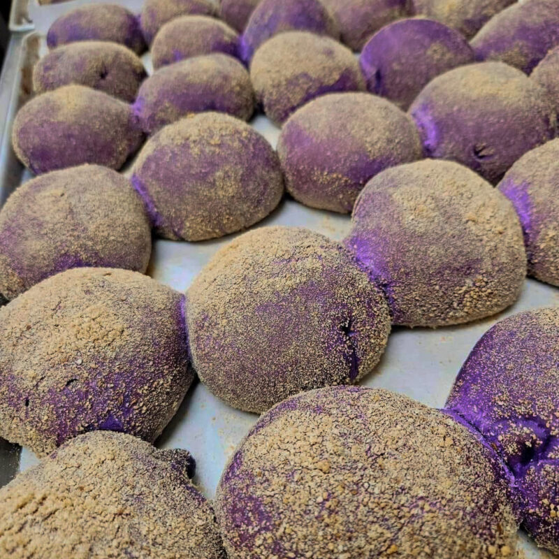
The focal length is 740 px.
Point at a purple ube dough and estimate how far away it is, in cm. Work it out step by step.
Position in the image: (343, 147)
Edges: (284, 175), (409, 117)
Size in the image = √((409 − 284)² + (175 − 117)²) = 138 px
True size ≈ 7.8 cm
Distance = focal length × true size / size in the image = 740 × 7.8 / 138 = 41.8 cm
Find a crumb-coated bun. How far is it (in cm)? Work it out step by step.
Position in the image: (284, 318)
Edges: (190, 335), (384, 301)
Size in the image = √((384 − 190)² + (335 − 301)²) = 197 px
True size ≈ 9.1 cm
Distance = focal length × true size / size in the image = 740 × 9.1 / 197 = 34.2 cm
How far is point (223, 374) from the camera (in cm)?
33.9
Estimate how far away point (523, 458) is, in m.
0.305
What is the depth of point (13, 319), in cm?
34.5
